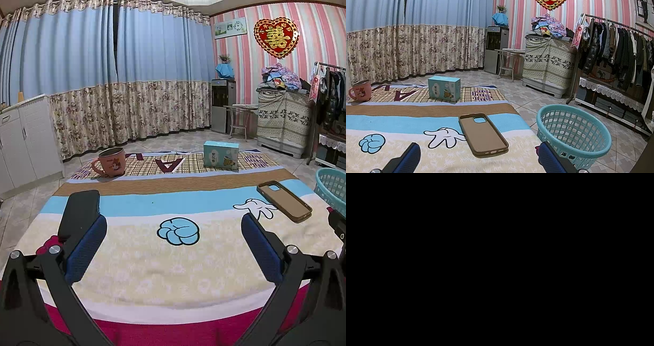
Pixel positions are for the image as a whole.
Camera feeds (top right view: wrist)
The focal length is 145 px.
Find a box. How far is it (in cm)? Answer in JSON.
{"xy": [444, 89], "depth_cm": 47.5}
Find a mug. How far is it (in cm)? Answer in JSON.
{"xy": [361, 90], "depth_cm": 39.2}
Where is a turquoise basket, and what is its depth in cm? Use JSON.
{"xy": [573, 136], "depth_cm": 43.7}
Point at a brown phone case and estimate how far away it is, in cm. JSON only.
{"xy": [483, 135], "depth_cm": 31.3}
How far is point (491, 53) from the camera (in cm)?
294.6
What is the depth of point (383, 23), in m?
1.673
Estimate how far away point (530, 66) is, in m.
2.182
